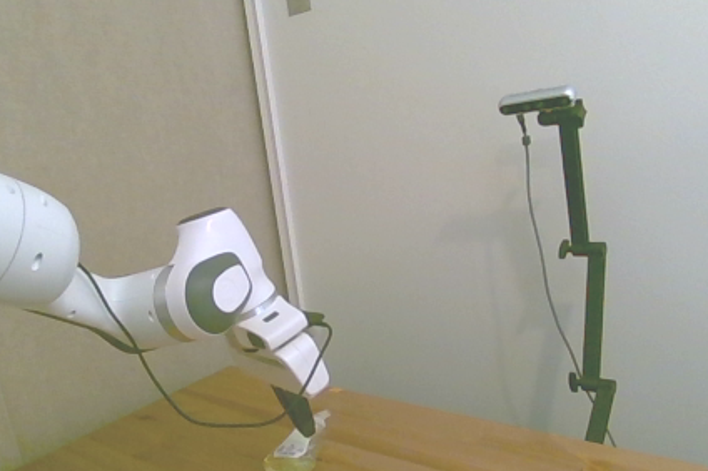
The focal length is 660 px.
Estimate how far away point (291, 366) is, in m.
0.802
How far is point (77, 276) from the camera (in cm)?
72.4
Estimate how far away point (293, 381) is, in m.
0.833
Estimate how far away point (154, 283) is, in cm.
75.5
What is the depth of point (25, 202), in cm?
54.6
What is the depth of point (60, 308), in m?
0.698
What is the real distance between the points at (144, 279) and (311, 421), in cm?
31.6
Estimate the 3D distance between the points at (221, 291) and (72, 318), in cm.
16.4
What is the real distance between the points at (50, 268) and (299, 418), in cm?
44.6
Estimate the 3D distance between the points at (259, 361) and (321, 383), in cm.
11.0
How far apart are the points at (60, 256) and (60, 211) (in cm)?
4.1
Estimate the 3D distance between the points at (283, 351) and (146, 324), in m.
0.165
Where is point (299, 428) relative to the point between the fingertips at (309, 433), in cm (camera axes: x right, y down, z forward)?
-1.4, -1.0, -1.2
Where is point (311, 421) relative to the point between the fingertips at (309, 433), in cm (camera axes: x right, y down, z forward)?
0.3, -1.9, -1.3
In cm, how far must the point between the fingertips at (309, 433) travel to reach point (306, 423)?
2.6
